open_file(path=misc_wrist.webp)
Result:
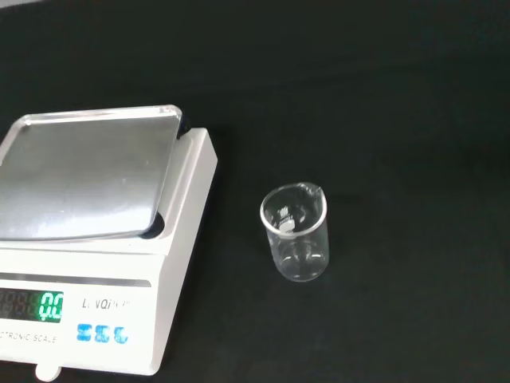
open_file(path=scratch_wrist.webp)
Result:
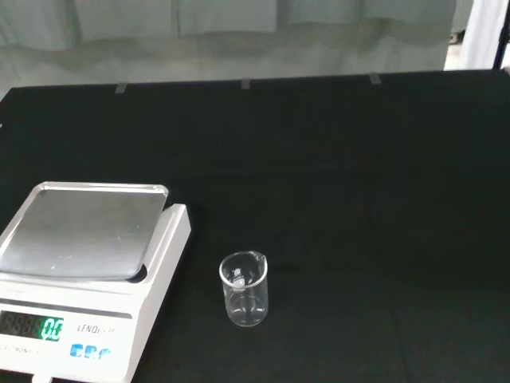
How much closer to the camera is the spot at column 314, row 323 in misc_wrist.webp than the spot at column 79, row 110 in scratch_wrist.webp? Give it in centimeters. 55.6 centimetres.
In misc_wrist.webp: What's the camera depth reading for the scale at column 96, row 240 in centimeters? 41.0 centimetres.
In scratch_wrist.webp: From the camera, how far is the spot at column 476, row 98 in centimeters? 92.5 centimetres.
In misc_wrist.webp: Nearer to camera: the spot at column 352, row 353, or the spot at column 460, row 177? The spot at column 352, row 353.
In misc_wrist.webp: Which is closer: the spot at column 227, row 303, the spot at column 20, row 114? The spot at column 227, row 303.
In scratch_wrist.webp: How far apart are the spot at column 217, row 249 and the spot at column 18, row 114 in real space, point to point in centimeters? 55.4 centimetres.
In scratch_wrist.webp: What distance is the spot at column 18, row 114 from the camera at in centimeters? 95.7 centimetres.
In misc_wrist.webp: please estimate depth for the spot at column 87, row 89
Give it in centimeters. 66.6 centimetres.
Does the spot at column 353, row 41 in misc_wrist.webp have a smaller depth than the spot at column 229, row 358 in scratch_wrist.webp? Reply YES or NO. NO.
